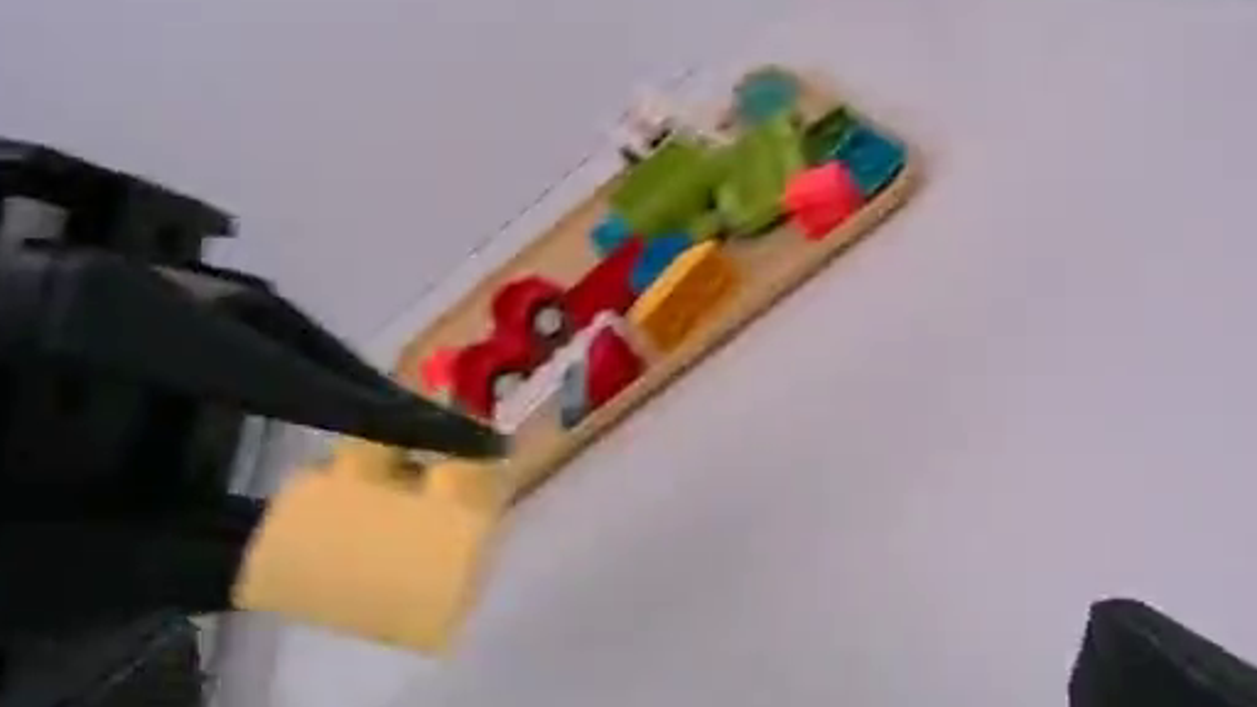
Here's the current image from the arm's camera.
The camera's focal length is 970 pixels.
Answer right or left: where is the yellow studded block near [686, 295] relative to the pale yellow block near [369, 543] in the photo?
right
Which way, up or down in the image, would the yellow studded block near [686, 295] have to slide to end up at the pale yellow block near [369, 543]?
down
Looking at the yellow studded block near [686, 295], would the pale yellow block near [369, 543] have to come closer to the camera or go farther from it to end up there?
farther
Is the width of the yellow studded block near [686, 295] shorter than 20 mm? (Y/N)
N
